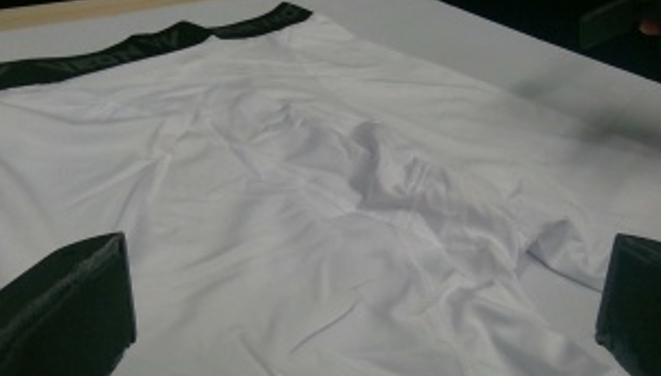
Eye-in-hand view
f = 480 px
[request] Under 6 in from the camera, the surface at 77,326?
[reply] yes
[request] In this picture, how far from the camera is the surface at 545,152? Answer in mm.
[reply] 352 mm.
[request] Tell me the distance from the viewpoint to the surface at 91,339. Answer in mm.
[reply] I'd say 69 mm.
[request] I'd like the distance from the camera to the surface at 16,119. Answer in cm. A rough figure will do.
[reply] 26 cm.
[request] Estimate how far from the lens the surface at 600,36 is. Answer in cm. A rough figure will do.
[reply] 38 cm from the camera.
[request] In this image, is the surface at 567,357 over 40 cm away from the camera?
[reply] no
